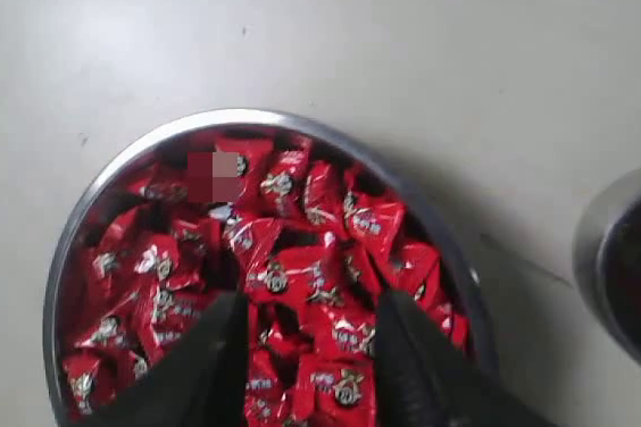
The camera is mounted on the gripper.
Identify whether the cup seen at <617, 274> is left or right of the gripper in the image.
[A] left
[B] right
B
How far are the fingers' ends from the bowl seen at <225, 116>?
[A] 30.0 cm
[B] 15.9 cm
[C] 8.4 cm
B
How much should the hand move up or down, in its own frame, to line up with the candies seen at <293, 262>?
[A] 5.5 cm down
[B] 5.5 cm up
A
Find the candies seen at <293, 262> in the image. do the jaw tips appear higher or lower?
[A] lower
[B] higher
A
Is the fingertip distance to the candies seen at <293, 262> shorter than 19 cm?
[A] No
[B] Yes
B
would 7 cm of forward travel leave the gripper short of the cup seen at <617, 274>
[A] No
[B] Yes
A
